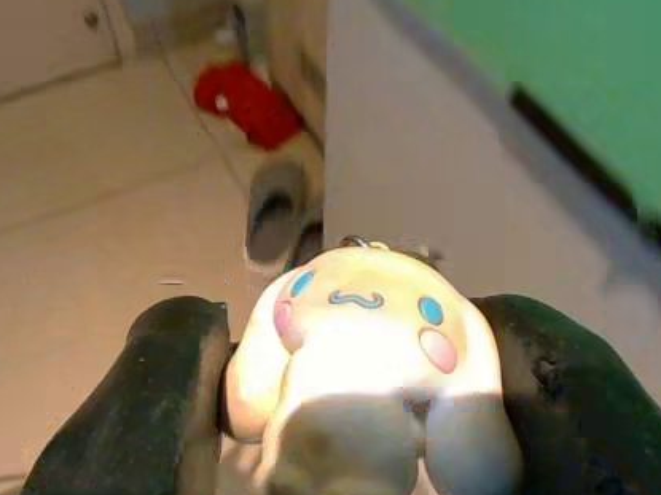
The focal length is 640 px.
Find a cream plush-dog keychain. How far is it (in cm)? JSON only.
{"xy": [362, 371], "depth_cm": 7.3}
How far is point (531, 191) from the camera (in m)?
0.41
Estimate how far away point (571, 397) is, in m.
0.07
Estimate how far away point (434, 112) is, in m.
0.49
